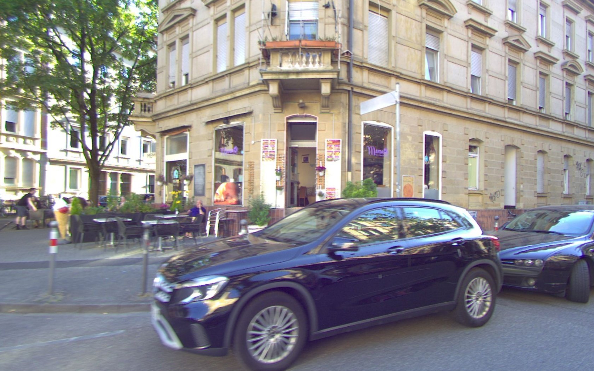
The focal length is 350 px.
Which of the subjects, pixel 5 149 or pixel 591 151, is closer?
pixel 591 151

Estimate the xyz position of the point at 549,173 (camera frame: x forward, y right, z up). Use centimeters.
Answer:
(1863, 1328, 61)

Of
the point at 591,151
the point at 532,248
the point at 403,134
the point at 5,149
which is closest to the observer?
the point at 532,248

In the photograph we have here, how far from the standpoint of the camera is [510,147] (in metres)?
17.2

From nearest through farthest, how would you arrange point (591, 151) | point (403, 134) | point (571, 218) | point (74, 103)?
point (571, 218), point (403, 134), point (74, 103), point (591, 151)

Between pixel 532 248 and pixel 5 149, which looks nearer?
pixel 532 248

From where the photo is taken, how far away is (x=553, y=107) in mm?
18941

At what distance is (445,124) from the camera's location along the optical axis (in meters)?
13.9

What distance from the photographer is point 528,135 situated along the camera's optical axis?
17409mm

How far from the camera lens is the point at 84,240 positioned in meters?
10.3

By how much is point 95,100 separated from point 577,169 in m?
28.5

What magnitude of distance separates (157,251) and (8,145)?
23886mm

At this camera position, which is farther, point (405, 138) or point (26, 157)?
point (26, 157)

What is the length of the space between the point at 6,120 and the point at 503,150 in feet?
119

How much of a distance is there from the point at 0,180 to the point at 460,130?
29143 mm

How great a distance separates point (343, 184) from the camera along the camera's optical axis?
10533 mm

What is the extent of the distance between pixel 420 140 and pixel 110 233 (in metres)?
10.8

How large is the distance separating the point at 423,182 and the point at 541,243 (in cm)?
1080

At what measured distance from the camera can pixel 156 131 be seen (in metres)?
15.5

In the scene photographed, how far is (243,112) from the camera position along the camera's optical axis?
1168 centimetres

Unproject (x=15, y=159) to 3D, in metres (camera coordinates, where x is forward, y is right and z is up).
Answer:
(25.10, -20.53, 1.83)

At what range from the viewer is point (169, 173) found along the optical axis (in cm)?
1525

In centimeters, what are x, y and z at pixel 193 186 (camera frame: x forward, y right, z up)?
(1345, -401, -2)
